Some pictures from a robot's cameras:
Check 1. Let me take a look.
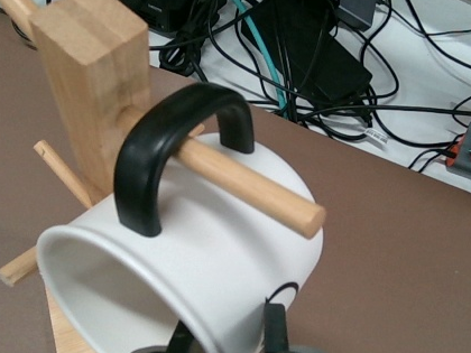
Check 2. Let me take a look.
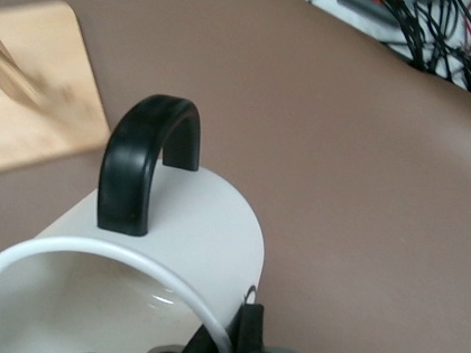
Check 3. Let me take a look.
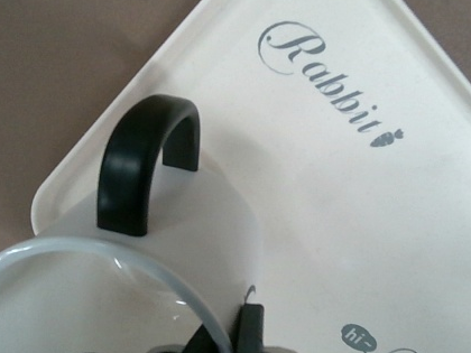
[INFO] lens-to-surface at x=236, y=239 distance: 16.6 cm
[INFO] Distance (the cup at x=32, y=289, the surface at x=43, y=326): 1.6 cm
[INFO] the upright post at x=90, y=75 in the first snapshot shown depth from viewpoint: 13.3 cm
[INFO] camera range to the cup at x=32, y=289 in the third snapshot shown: 17.3 cm
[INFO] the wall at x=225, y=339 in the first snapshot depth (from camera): 13.8 cm
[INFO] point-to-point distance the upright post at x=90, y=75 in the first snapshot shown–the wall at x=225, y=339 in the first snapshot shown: 9.1 cm
